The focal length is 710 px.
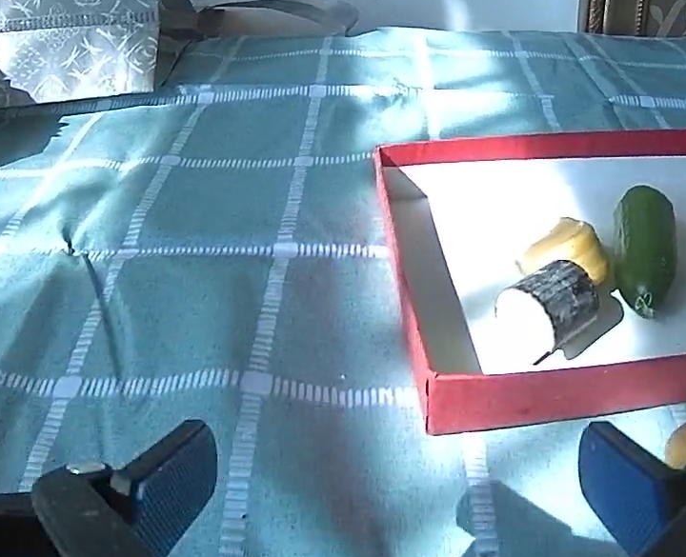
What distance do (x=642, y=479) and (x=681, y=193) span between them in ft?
1.128

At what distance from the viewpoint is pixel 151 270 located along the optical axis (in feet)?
1.194

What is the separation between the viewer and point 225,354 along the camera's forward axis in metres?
0.308

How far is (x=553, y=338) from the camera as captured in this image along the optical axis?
28.1 cm

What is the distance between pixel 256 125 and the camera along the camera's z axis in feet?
1.664

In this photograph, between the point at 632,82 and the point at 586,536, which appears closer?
the point at 586,536

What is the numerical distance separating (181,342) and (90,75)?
0.318 metres

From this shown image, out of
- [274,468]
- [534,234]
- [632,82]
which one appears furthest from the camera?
[632,82]

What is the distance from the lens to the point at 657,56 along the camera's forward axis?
0.629 m

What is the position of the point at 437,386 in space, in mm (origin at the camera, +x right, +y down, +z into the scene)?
(34, 39, 255)

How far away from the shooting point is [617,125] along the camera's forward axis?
0.494m

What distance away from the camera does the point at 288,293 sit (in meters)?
0.345

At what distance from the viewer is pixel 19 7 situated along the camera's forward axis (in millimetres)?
514

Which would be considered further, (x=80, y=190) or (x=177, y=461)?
(x=80, y=190)

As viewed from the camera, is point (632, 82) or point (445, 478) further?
point (632, 82)

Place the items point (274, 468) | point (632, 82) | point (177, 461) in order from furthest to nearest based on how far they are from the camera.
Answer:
point (632, 82)
point (274, 468)
point (177, 461)

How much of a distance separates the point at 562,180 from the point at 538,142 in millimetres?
27

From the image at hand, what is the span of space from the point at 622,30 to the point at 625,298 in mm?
535

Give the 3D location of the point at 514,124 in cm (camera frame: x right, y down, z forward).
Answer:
(12.4, -11.2, 49.7)

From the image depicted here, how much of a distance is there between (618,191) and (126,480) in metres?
0.364

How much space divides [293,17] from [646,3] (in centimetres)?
39.9

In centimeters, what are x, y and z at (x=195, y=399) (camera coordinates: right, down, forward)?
(-6.1, 5.0, 28.6)

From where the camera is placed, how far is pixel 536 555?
226 mm
